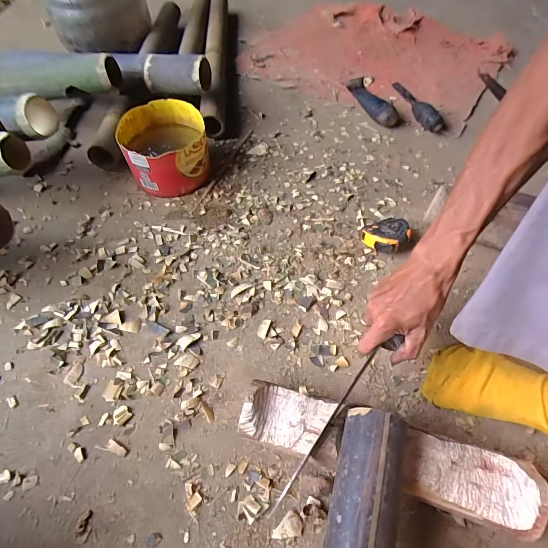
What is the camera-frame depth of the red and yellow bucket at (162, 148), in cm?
68.7
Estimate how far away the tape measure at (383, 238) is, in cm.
59.1
